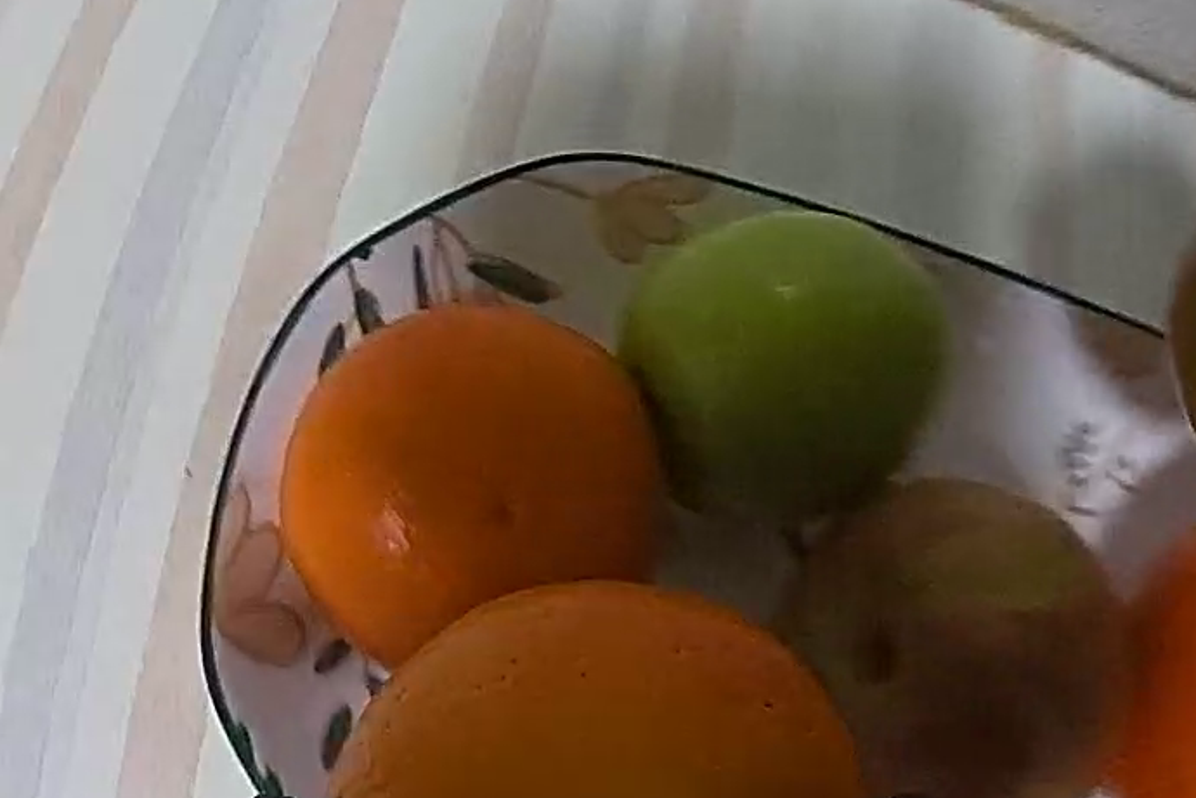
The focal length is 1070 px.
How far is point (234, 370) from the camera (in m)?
0.205
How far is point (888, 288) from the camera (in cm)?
16.8
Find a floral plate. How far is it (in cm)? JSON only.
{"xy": [304, 325], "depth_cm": 18.1}
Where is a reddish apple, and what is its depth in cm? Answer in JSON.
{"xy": [962, 654], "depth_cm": 15.2}
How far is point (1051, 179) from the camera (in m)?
0.245
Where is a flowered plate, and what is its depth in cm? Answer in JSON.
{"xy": [408, 255], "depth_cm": 18.8}
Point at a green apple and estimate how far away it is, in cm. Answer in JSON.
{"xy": [780, 359], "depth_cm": 16.4}
